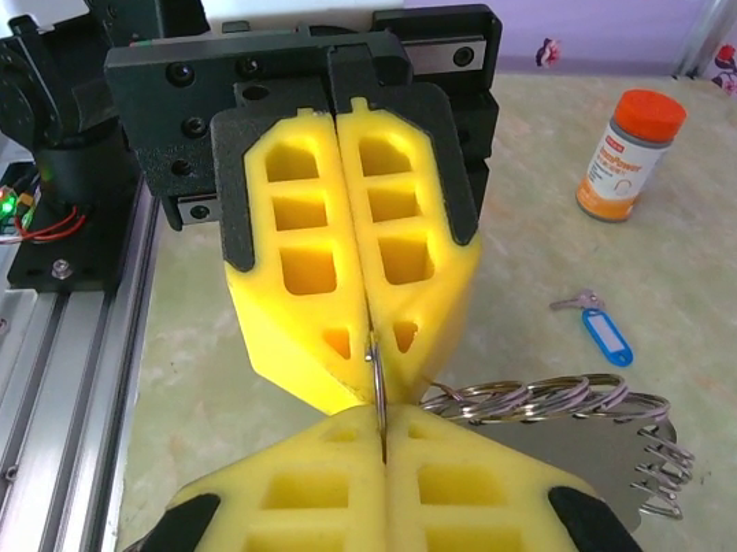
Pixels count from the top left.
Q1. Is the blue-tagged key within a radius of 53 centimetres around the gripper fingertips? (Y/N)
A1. Y

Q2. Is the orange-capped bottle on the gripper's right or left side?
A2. right

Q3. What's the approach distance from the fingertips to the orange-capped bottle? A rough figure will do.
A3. 34 centimetres

